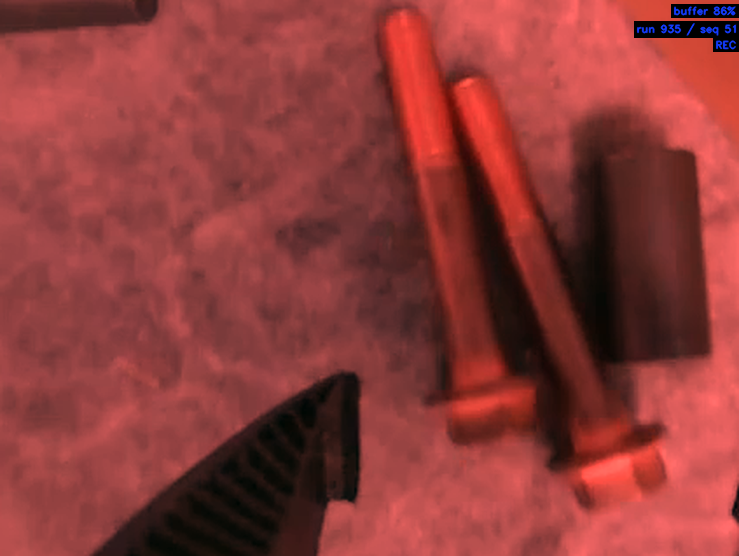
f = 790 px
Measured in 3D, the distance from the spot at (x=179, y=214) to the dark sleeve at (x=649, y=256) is 0.086 m.
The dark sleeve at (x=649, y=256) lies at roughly 0.138 m from the camera.
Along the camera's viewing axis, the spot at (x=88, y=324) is 0.148 m out.
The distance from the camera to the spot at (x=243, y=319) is 0.147 m.
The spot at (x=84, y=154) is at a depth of 0.151 m.
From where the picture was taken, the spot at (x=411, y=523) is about 0.143 m away.
